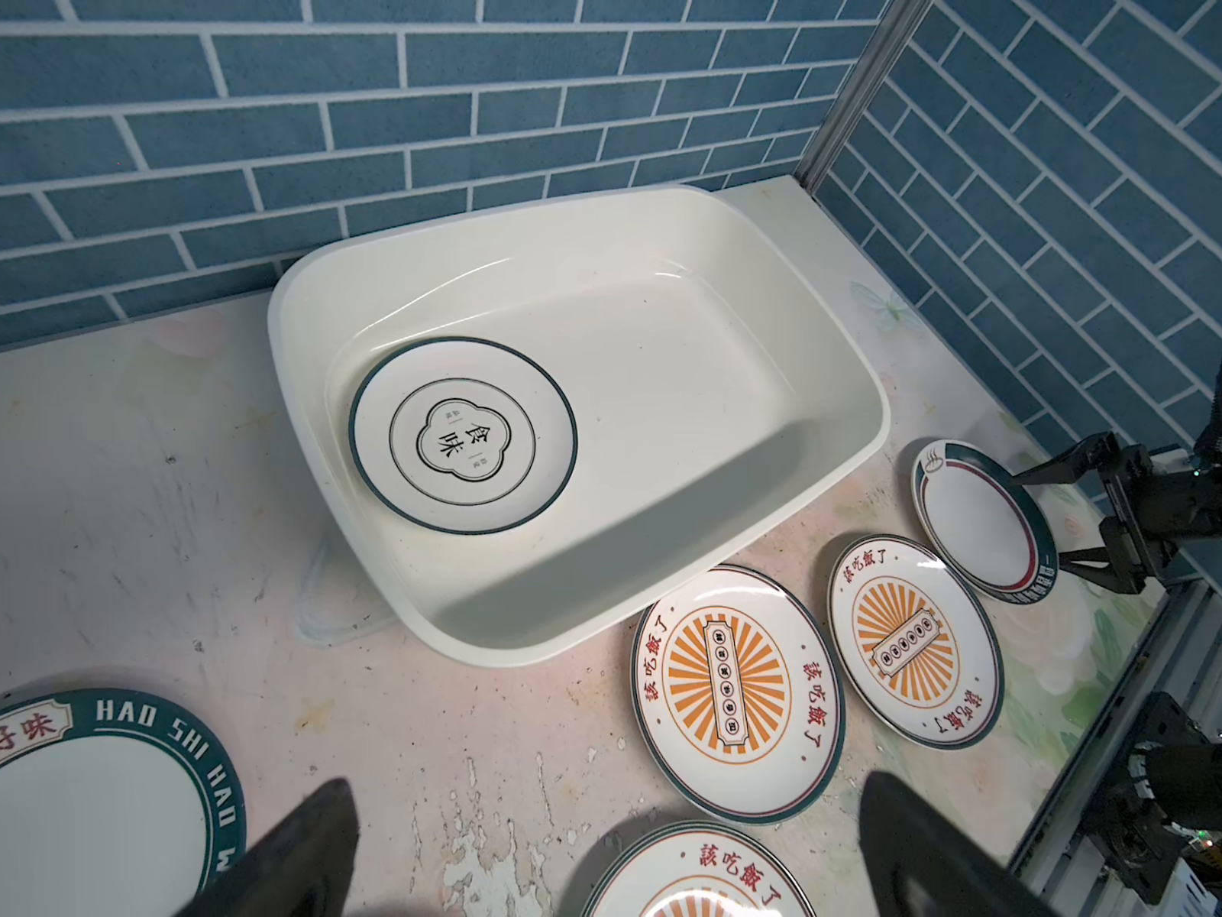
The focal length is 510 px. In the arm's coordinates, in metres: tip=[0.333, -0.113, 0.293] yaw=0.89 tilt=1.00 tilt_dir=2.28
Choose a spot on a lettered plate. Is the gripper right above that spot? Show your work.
Lettered plate: at (734, 676)
Spot straight below the gripper: (484, 808)
Gap right in the picture ≈ 0.189 m
Gap up in the picture ≈ 0.083 m
Picture right, in the arm's axes = (cos(yaw), sin(yaw)) = (cos(0.89), sin(0.89)) = (0.629, 0.777)
Picture up, in the arm's axes = (-sin(yaw), cos(yaw)) = (-0.777, 0.629)
Move = gap right · picture right + gap up · picture up = 0.189 · (0.629, 0.777) + 0.083 · (-0.777, 0.629) = (0.054, 0.199) m
Target = tip + move = (0.333, -0.113) + (0.054, 0.199) = (0.387, 0.086) m
Length of the move = √(0.054² + 0.199²) = 0.206 m
Lined up (within 0.02 m)? 0.206 ≥ 0.02, so no
